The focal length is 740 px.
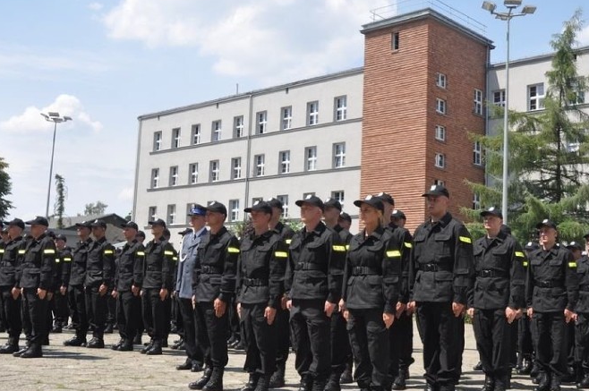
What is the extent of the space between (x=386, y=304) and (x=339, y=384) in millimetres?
2224

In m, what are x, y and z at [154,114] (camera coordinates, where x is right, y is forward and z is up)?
(-10.06, 53.32, 5.79)

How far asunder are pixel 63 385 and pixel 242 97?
39.8 metres

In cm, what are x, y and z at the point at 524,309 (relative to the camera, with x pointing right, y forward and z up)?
(279, 886, -138)

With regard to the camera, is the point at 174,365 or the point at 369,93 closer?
the point at 174,365

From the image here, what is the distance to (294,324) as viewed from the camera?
7965mm

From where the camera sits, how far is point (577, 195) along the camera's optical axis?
87.9 ft

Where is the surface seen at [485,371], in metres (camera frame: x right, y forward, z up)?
(2.21, 8.49, -2.04)

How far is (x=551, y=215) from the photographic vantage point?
2655 cm

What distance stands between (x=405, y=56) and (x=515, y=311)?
30447 millimetres

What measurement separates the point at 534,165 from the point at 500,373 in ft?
69.9

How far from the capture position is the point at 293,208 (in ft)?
141

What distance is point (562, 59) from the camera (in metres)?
28.4

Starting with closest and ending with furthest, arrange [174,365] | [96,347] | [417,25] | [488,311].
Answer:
[488,311] < [174,365] < [96,347] < [417,25]

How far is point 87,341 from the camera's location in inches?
556

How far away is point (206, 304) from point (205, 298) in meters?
0.08

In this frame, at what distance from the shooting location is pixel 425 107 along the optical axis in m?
36.3

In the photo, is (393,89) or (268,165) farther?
(268,165)

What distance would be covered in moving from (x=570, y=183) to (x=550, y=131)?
2.24 metres

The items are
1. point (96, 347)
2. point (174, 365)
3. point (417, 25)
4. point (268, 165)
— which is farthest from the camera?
point (268, 165)

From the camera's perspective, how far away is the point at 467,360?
13268 millimetres

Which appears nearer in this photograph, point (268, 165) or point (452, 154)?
point (452, 154)

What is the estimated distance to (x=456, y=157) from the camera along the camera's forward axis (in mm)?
38463
